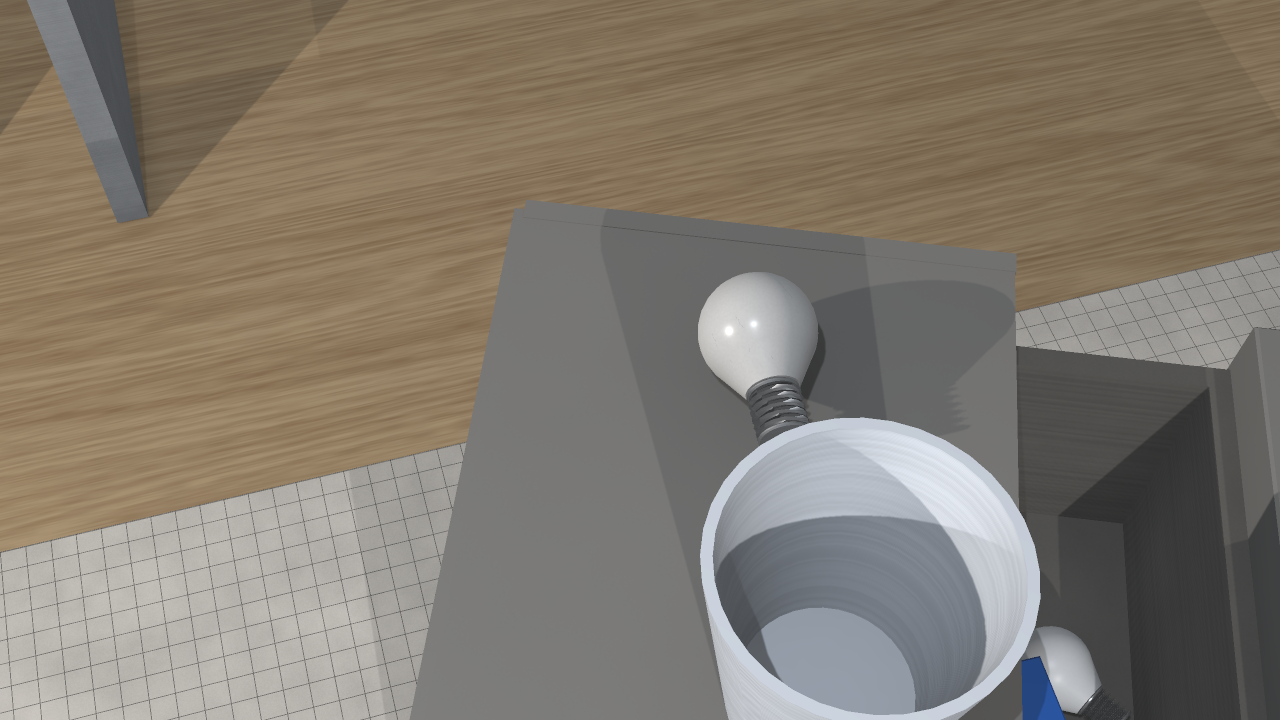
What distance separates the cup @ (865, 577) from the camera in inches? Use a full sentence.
From where the picture was taken, the cup @ (865, 577) is about 17.3 in away.

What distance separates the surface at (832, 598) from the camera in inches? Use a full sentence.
From where the picture was taken, the surface at (832, 598) is about 17.7 in away.

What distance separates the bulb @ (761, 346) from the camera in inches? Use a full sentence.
From where the picture was taken, the bulb @ (761, 346) is about 18.5 in away.

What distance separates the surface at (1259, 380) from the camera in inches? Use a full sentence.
From where the picture was taken, the surface at (1259, 380) is about 20.5 in away.

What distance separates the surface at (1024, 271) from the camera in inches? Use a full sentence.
From where the picture was taken, the surface at (1024, 271) is about 83.7 in away.

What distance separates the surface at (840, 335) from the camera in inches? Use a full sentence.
From where the picture was taken, the surface at (840, 335) is about 20.1 in away.

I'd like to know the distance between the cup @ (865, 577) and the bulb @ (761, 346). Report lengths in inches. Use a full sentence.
The real-world distance between the cup @ (865, 577) and the bulb @ (761, 346) is approximately 3.0 in.

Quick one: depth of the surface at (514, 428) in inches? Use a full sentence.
The surface at (514, 428) appears at a camera distance of 19.3 in.

